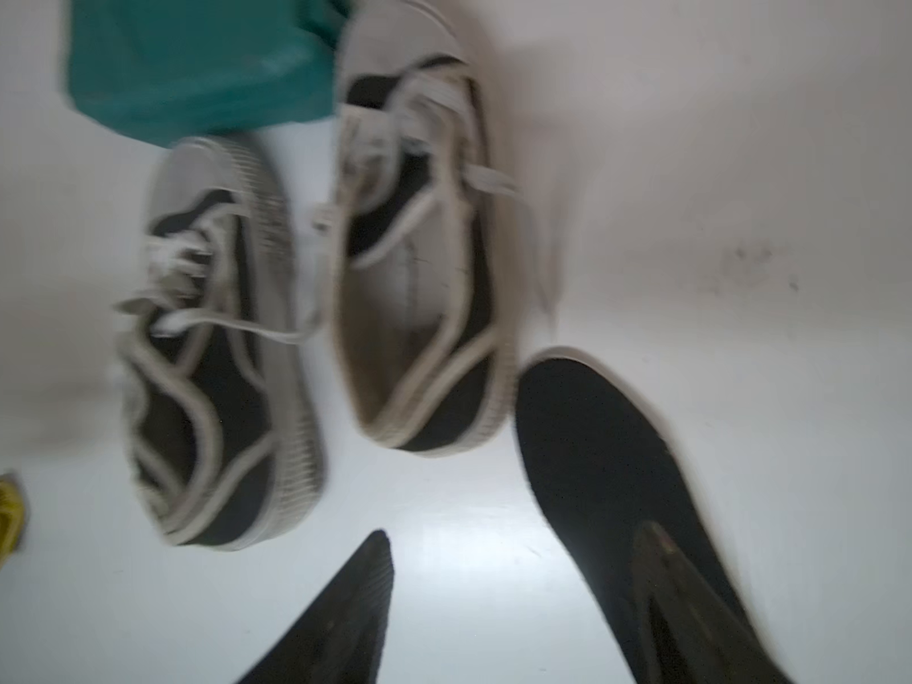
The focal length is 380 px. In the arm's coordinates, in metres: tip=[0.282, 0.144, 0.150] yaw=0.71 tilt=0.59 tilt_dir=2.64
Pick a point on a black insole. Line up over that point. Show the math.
Black insole: pixel (600, 450)
Going straight down, the gripper lands at: (556, 451)
Gap right in the image ≈ 0.025 m
Gap up in the image ≈ 0.002 m
Image right, in the arm's axes = (cos(yaw), sin(yaw)) = (cos(0.71), sin(0.71)) = (0.758, 0.652)
Image up, in the arm's axes = (-sin(yaw), cos(yaw)) = (-0.652, 0.758)
Move = gap right × image right + gap up × image up = 0.025 × (0.758, 0.652) + 0.002 × (-0.652, 0.758) = (0.018, 0.018) m
Target = tip + move = (0.282, 0.144) + (0.018, 0.018) = (0.300, 0.162) m
Distance to move = √(0.018² + 0.018²) = 0.025 m
Lined up already (within 0.02 m)? 0.025 ≥ 0.02, so no
